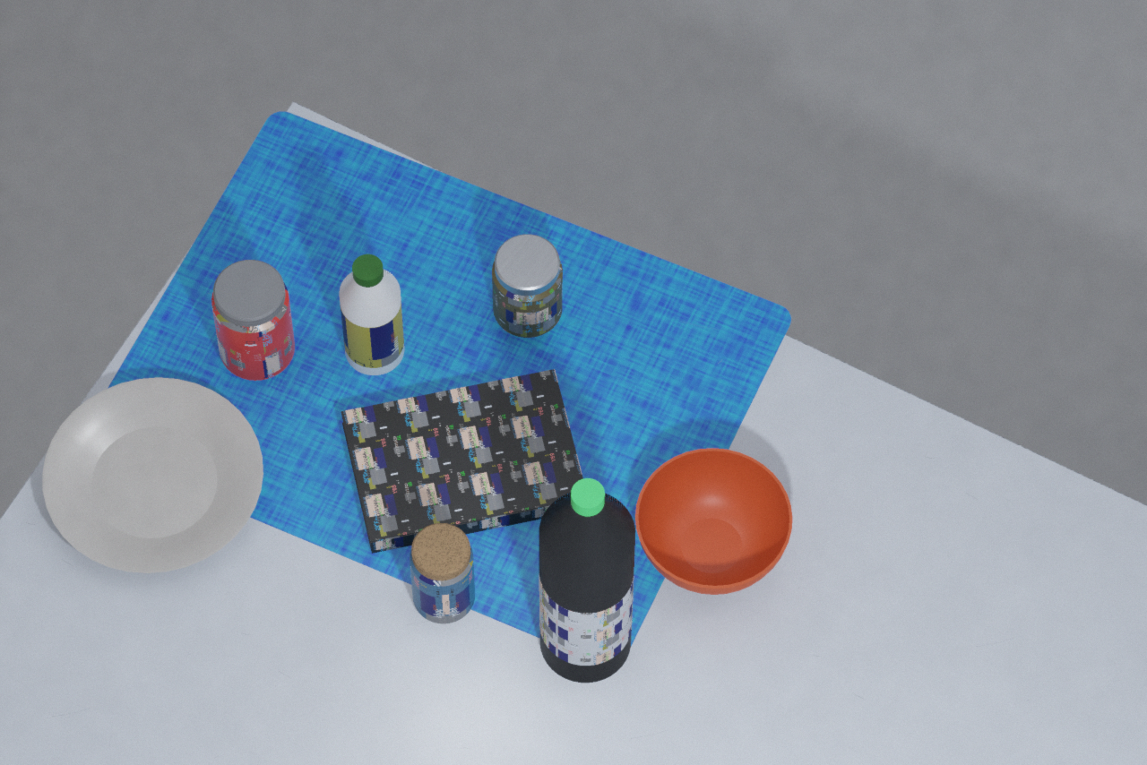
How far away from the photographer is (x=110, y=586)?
3.597 meters

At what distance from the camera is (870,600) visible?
359.3 cm

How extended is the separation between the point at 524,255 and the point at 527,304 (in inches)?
1.89

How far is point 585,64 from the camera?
4643 millimetres

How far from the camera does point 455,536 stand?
3.502 meters

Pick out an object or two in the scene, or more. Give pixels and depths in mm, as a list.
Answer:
- bowl (713, 520): 3629 mm

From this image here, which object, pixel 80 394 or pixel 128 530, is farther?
pixel 80 394

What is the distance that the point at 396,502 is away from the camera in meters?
3.615

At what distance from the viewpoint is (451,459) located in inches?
143.20

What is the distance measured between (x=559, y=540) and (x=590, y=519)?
0.044 metres

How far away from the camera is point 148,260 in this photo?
4502mm

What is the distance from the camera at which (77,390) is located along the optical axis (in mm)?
4415

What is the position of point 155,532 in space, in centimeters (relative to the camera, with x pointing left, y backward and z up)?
(40.8, -362.0, -14.7)

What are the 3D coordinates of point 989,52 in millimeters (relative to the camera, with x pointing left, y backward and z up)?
(-522, -4654, 414)

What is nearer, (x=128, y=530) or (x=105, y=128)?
(x=128, y=530)

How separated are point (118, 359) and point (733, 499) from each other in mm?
634

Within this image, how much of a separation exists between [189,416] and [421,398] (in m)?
0.231

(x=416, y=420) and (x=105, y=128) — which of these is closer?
(x=416, y=420)
